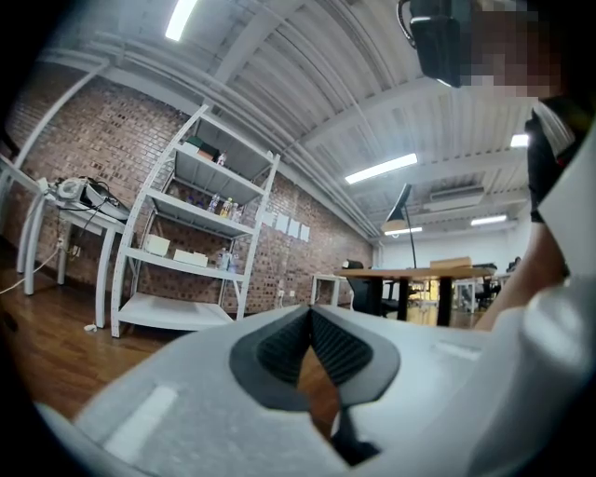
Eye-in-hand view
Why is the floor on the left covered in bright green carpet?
It isn't carpeted in green; the floor there is brown and looks like wood.
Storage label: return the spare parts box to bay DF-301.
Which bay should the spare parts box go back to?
Bay DF-301
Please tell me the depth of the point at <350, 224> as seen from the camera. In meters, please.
4.02
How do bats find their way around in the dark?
Many bats make high-pitched calls and listen for the echoes.
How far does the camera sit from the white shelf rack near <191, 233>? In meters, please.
1.27
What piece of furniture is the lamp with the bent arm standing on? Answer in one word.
Table
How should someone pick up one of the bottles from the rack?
Grip it gently around the middle, keeping it upright.
